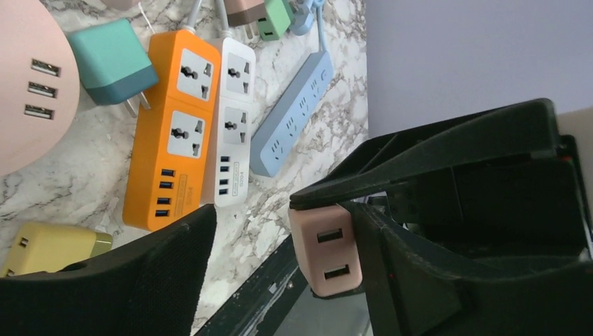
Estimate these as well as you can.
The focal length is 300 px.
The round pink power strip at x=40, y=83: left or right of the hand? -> left
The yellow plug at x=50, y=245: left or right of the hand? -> left
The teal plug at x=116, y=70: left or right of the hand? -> left
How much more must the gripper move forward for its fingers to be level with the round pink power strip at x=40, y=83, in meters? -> 0.057 m
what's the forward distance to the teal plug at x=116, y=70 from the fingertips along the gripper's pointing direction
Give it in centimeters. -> 9.5 cm
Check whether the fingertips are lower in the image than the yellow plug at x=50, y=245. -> no
